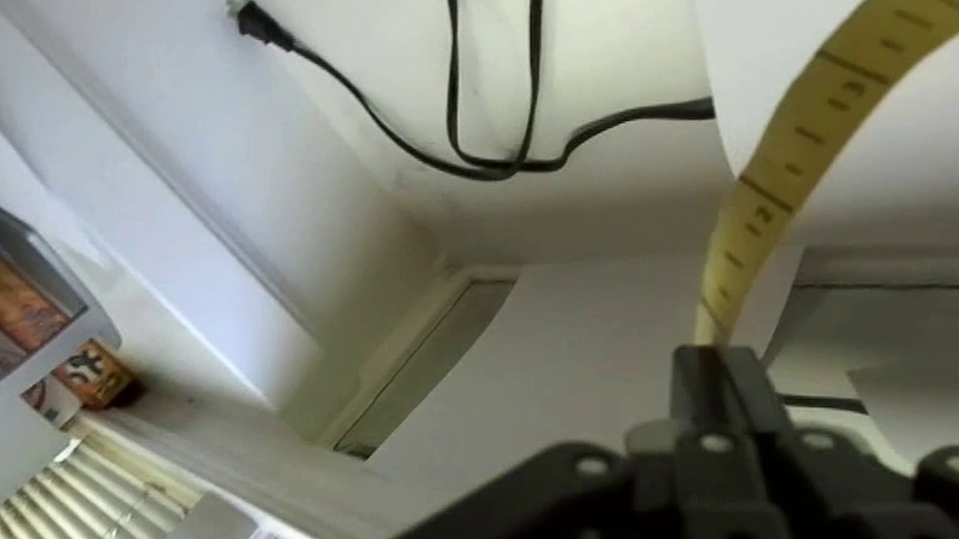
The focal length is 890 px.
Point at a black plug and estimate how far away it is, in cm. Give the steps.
Location: (260, 27)
Endpoints: (229, 1), (286, 51)
Apparent span = √((286 - 229)² + (51 - 1)²) = 76 px
Actual span ≈ 5.9 cm
Depth = focal length · actual span / apparent span = 890 · 5.9 / 76 = 69.1 cm
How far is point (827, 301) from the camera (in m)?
0.525
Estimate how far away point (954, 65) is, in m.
0.360
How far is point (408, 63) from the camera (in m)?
0.623
